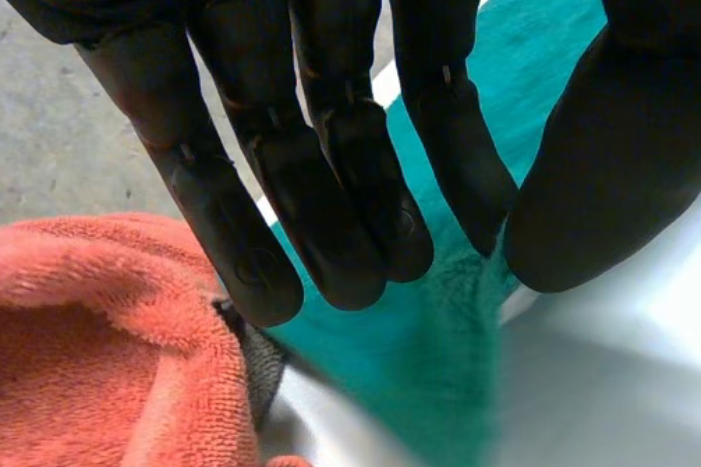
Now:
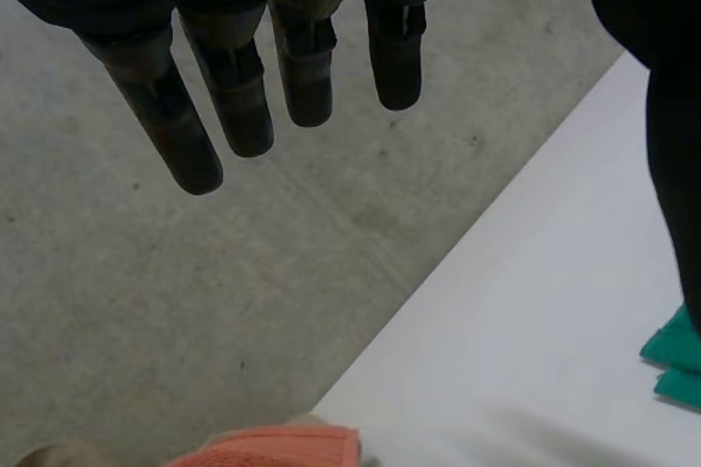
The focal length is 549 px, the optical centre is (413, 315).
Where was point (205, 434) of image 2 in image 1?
hidden
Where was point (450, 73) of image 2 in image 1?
out of view
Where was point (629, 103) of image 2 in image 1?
out of view
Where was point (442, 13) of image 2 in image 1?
out of view
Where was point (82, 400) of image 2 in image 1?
out of view
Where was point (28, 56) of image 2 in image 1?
out of view
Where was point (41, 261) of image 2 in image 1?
out of view
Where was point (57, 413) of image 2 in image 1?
out of view
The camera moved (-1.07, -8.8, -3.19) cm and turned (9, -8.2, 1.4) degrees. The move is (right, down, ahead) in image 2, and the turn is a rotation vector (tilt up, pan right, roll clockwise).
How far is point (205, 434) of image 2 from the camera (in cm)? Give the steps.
In image 1: hidden, so can't triangulate
Depth by eye ≈ 63.6 cm
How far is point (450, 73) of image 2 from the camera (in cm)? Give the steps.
In image 1: out of view, so can't triangulate
Depth by eye ≈ 72.1 cm
